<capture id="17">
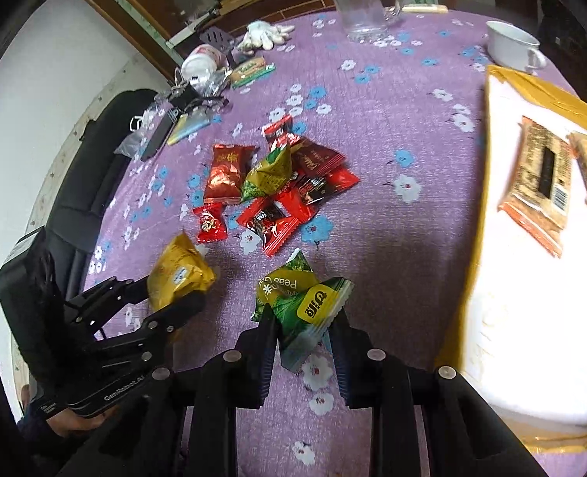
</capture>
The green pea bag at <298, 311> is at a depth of 10.5 cm.
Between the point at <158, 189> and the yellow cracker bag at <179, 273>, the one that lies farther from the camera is the point at <158, 189>.
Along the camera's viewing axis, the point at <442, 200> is 15.9 cm out.
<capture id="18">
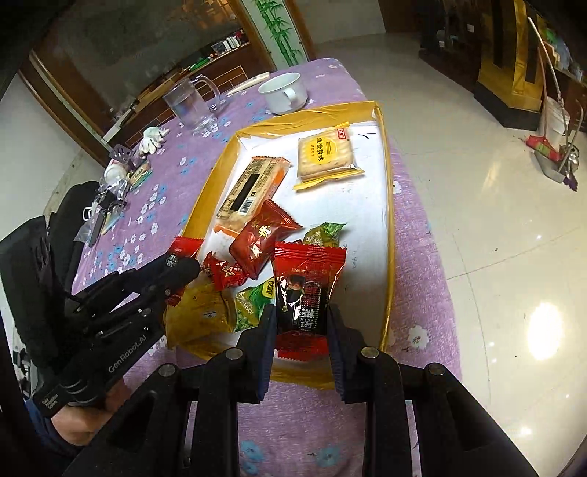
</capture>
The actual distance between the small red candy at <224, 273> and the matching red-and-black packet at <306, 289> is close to 12.8 cm.
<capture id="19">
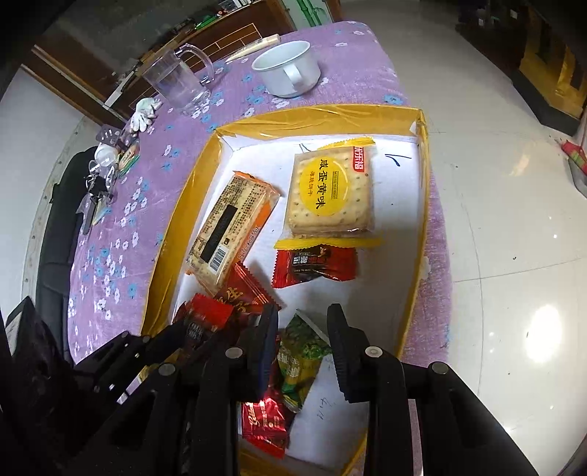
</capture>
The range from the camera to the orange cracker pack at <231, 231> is 19.9 cm.
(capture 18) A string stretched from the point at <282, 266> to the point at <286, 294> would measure 1.5 cm.
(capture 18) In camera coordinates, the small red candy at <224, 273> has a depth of 21.8 cm.
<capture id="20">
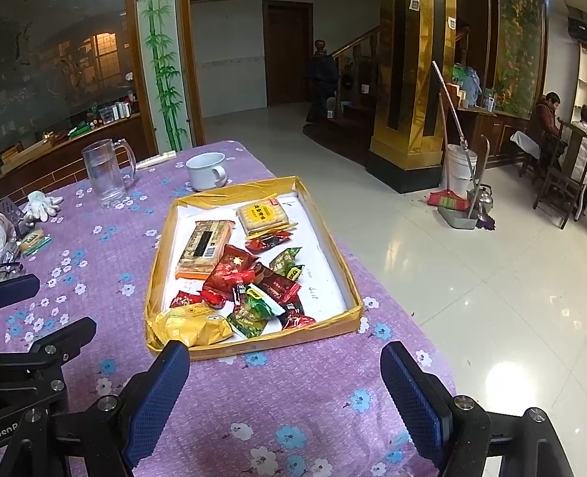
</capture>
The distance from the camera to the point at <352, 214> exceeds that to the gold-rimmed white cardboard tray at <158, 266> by 156.5 cm.
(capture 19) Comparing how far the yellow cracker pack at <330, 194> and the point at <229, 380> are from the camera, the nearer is the point at <229, 380>.
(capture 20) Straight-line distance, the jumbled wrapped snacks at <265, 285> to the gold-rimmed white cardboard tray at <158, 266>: 14.9 cm.
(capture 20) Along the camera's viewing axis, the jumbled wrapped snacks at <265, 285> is 33.6 cm out.
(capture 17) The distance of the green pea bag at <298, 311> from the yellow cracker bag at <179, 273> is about 10.2 cm.
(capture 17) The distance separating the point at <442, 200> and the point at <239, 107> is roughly 31.3 cm.
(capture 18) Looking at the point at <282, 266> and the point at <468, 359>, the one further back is the point at <468, 359>.
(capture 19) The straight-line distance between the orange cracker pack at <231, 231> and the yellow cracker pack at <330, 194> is 9.5 cm.
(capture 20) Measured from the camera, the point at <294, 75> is 466.9 cm away.
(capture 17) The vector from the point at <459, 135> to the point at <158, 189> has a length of 40.9 cm.
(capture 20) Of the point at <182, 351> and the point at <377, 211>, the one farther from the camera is the point at <377, 211>.
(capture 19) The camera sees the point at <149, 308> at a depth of 20.0 cm.
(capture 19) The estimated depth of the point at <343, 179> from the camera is 16.8 cm.
